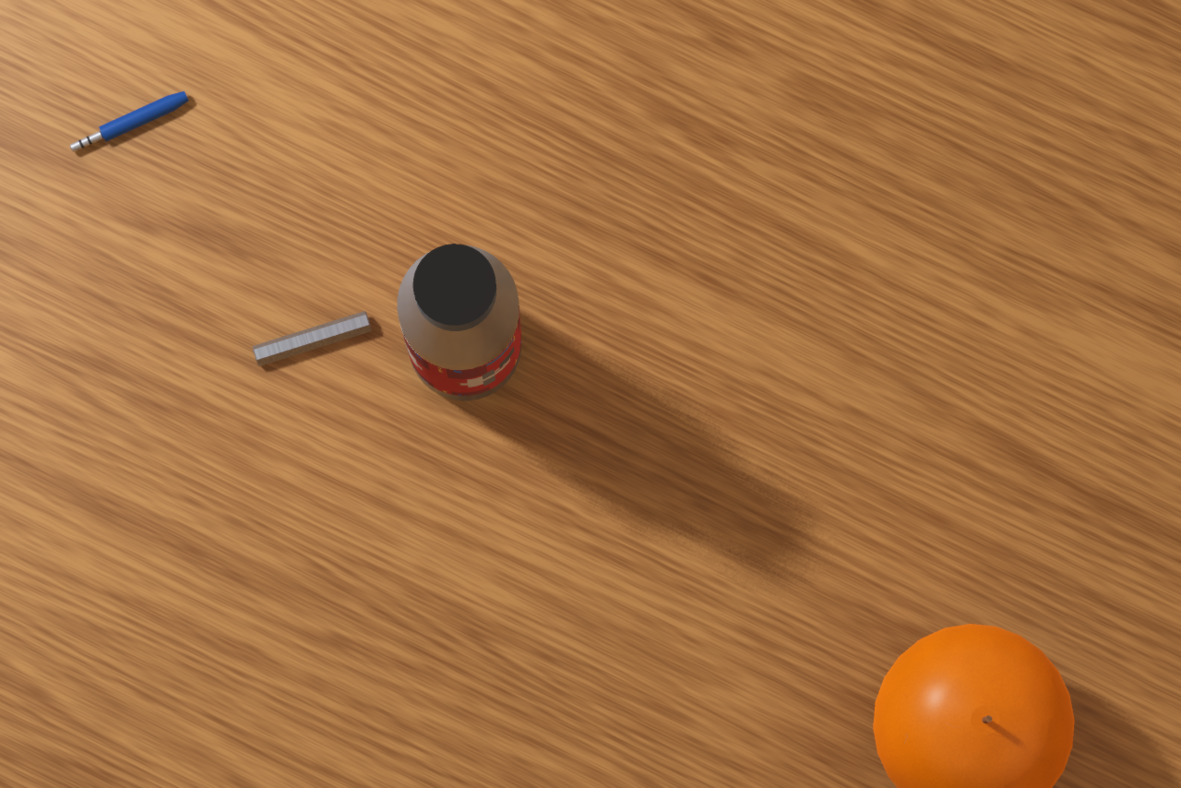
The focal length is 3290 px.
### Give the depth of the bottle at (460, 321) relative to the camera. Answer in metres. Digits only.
1.19

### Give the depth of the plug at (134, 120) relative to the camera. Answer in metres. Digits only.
1.33

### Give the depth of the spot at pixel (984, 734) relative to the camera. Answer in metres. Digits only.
1.24

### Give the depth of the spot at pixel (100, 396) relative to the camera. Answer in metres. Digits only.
1.32

